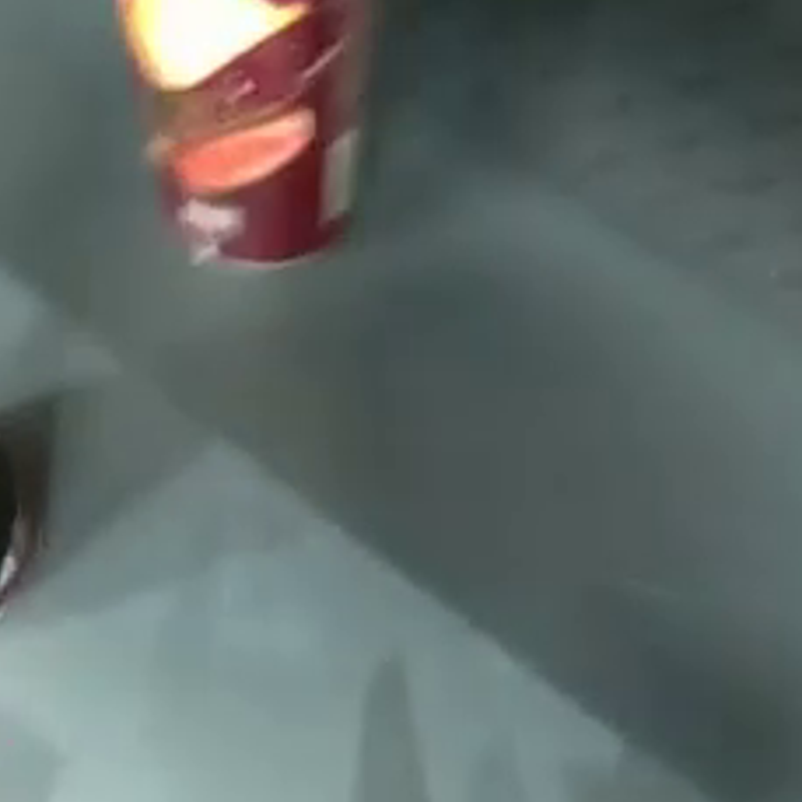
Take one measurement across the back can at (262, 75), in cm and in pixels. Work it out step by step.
Actual size ≈ 6.8 cm
Opposite edges: (138, 75), (365, 75)
Size in the image = 365 - 138 = 227 px
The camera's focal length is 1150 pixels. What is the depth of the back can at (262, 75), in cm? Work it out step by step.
Distance = focal length * actual size / size in the image = 1150 * 6.8 / 227 = 34.4 cm
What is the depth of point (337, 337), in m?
0.387
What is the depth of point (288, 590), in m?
0.339
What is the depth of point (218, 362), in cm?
38.0
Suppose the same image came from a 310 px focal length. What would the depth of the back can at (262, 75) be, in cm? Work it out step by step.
Distance = focal length * actual size / size in the image = 310 * 6.8 / 227 = 9.3 cm
